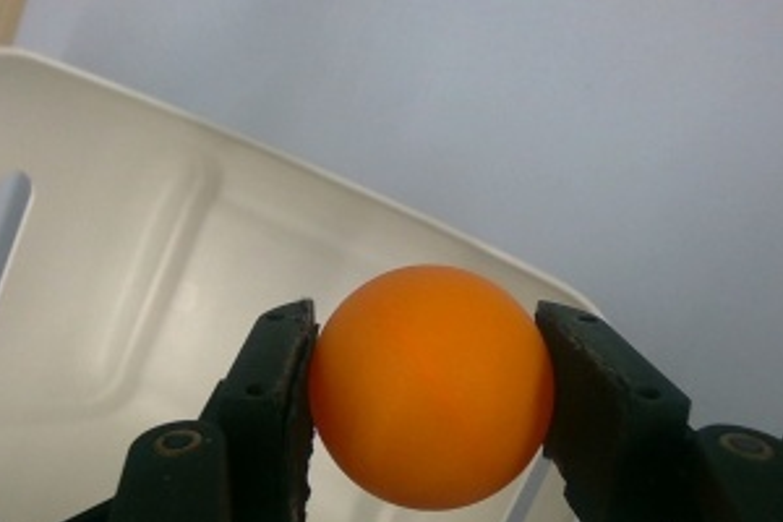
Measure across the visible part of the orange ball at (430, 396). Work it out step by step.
Real size ≈ 3.9 cm
Edges: (430, 267), (430, 507)
Size in the image = 507 - 267 = 240 px
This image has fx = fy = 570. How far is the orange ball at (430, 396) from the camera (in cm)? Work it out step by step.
Depth = focal length * real size / size in the image = 570 * 3.9 / 240 = 9.3 cm
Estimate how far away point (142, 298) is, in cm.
34.0
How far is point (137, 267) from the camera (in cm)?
33.7
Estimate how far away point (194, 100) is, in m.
0.330
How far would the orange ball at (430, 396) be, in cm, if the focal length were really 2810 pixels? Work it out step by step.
Depth = focal length * real size / size in the image = 2810 * 3.9 / 240 = 45.7 cm
